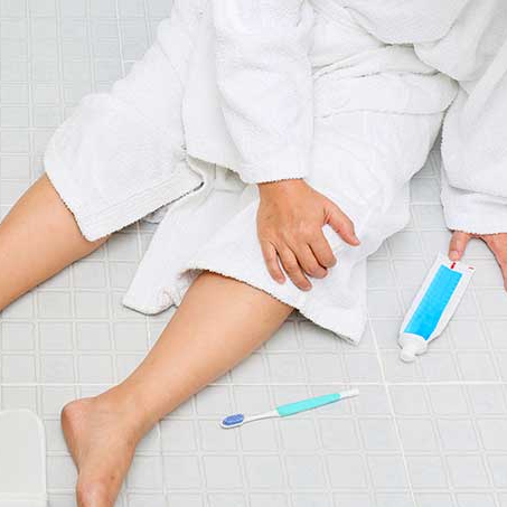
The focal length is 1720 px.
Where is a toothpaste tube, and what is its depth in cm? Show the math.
Location: (433, 306)
Endpoints: (402, 360), (458, 262)
Size in the image = √((458 - 402)² + (360 - 262)²) = 113 px
Physical size ≈ 15.5 cm
Depth = focal length × physical size / size in the image = 1720 × 15.5 / 113 = 235.9 cm
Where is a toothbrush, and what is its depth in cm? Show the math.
Location: (289, 409)
Endpoints: (221, 424), (357, 392)
Size in the image = √((357 - 221)² + (424 - 392)²) = 140 px
Physical size ≈ 18.2 cm
Depth = focal length × physical size / size in the image = 1720 × 18.2 / 140 = 223.6 cm
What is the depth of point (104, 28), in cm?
269.8
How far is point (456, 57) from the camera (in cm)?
234.6
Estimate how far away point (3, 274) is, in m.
2.258
